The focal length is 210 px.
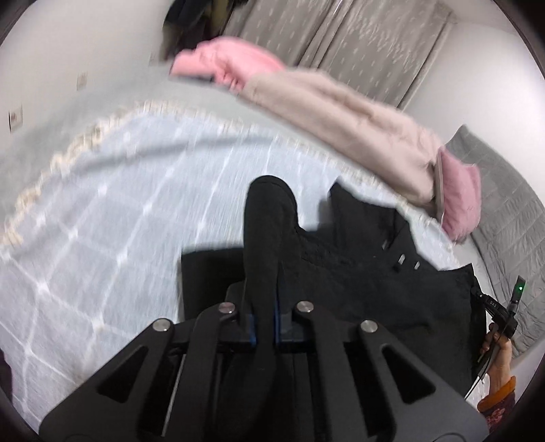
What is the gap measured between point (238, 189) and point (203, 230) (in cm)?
9.4

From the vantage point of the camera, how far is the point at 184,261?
169 millimetres

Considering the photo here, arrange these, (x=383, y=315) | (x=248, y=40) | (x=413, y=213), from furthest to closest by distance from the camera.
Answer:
(x=248, y=40), (x=413, y=213), (x=383, y=315)

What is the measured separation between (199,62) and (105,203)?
707mm

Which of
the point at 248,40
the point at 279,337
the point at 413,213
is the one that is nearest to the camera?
the point at 279,337

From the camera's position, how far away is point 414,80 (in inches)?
64.83

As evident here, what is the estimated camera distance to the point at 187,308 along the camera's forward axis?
0.148 metres

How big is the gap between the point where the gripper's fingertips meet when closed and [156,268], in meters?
0.107

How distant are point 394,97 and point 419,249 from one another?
238.7 cm

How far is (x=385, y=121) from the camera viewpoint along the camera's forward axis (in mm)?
680

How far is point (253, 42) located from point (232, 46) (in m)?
1.226

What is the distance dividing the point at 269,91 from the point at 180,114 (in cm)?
36.7

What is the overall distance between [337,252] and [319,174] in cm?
23.2

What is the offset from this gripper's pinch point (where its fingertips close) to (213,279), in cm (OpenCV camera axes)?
(-4.3, 1.5, 3.3)

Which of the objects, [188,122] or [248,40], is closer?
[188,122]

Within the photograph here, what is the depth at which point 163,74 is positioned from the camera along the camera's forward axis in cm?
53.4

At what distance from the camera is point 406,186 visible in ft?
2.044

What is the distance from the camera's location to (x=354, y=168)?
591 mm

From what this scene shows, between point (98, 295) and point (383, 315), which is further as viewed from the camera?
point (383, 315)

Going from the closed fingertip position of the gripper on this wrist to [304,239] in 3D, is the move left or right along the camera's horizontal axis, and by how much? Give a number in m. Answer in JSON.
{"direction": "right", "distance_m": 0.047}

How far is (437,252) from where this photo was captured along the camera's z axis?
1.716 feet

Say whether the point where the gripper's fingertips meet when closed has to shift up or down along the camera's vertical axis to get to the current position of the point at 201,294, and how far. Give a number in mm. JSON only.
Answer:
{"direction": "down", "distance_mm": 26}

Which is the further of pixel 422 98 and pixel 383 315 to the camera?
pixel 422 98

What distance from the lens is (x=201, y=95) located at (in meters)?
0.498

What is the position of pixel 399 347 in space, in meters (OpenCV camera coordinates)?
(0.046, 0.044, 0.051)

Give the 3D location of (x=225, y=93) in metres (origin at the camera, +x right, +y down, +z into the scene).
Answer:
(-0.131, -0.411, 0.589)

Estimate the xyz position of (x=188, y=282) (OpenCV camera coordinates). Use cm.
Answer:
(-6.4, 5.3, 16.0)
